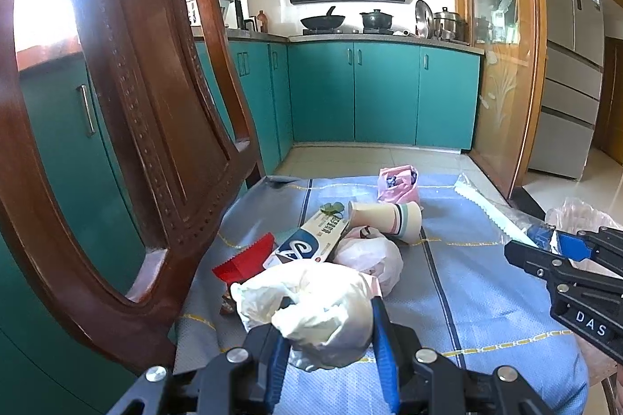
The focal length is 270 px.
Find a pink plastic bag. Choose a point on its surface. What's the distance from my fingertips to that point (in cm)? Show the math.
Where the fingertips would meet: at (330, 307), depth: about 13.1 cm
Pink plastic bag: at (397, 182), depth: about 37.8 cm
Ahead = object depth - fingertip depth = 37.8 - 13.1 = 24.7 cm
Right of the fingertips: about 9.5 cm
Down from the fingertips: about -11.2 cm
Straight-line distance = sqrt(ahead^2 + right^2 + down^2) = sqrt(24.7^2 + 9.5^2 + (-11.2)^2) = 28.7 cm
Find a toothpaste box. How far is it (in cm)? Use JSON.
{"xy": [315, 240], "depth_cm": 26.2}
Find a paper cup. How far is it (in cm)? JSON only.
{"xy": [399, 222], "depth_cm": 30.6}
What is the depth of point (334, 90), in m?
1.627
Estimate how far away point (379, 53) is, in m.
1.445
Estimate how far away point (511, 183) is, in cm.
124.7
